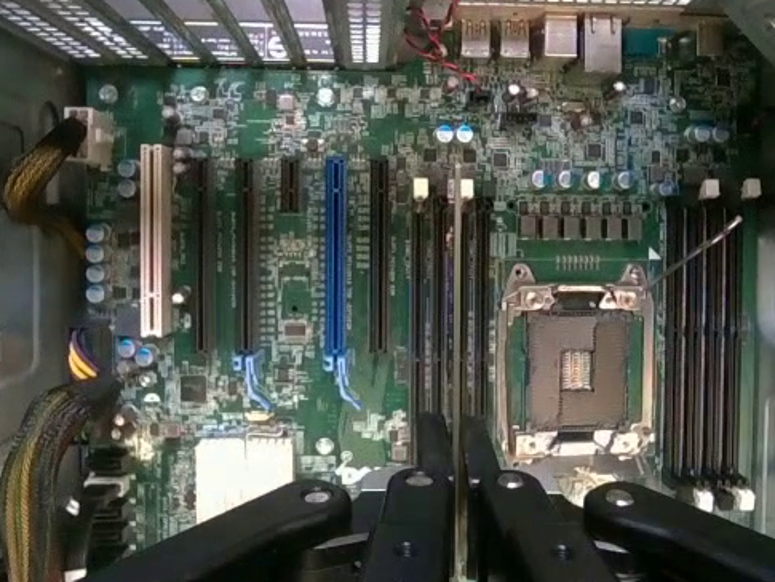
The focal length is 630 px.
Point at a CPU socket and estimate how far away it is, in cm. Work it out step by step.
Location: (576, 363)
Opposite edges: (574, 285), (574, 456)
Apparent span = 456 - 285 = 171 px
Physical span ≈ 8.2 cm
Distance = focal length · physical span / apparent span = 630 · 8.2 / 171 = 30.2 cm
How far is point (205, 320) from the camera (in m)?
0.285
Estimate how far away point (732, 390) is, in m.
0.305
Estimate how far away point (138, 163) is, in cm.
28.6
